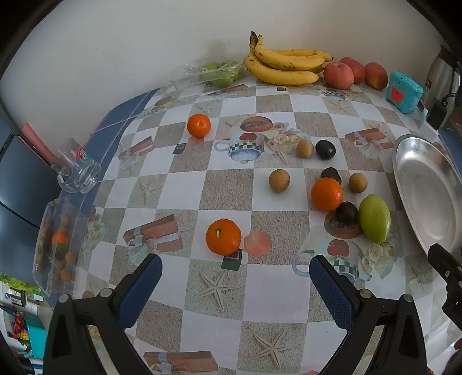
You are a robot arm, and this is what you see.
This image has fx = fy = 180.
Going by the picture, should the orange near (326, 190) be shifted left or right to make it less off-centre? Left
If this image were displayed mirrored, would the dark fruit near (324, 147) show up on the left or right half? Left
